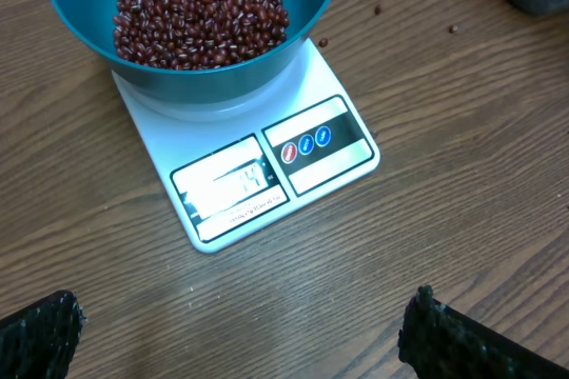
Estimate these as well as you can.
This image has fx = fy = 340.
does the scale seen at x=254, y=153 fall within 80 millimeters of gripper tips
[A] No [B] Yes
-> A
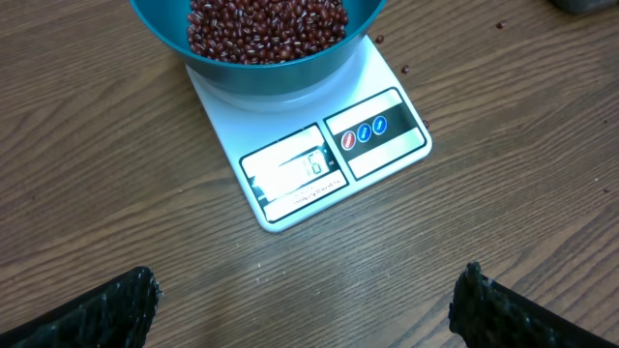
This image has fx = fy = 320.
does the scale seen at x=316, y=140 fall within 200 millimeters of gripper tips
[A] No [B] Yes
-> B
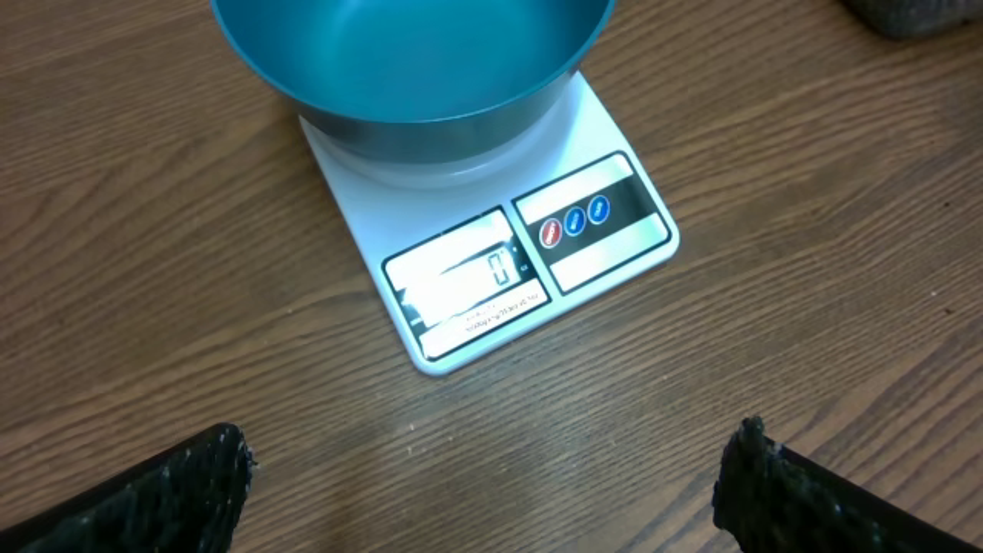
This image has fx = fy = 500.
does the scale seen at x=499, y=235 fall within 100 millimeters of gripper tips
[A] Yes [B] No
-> B
